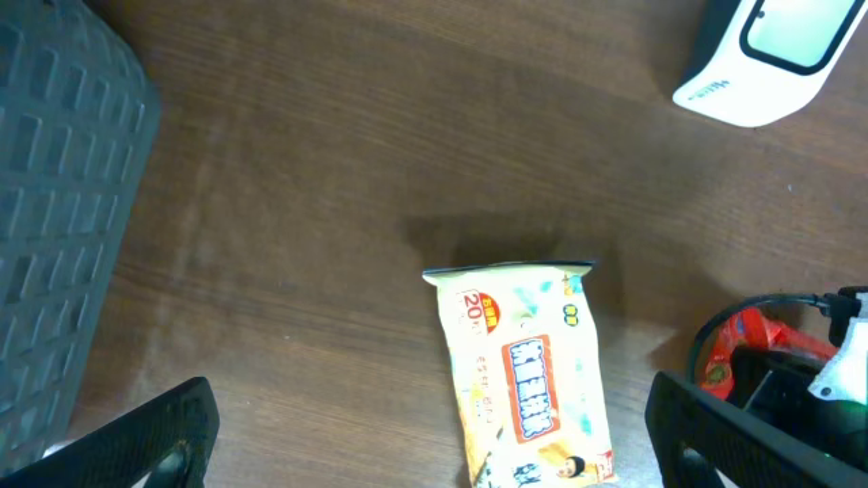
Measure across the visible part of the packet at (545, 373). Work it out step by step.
True span ~ 11.4 cm
Edges: (455, 384), (598, 367)
Span in pixels = sqrt((598 - 455)**2 + (384 - 367)**2) = 144 px
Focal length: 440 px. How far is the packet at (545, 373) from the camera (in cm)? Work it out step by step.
Distance = focal length * true span / span in pixels = 440 * 11.4 / 144 = 34.8 cm
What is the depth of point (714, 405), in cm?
7.7
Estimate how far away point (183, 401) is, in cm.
8.3
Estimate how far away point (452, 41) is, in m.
0.37
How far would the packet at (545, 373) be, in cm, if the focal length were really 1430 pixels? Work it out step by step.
Distance = focal length * true span / span in pixels = 1430 * 11.4 / 144 = 113.2 cm
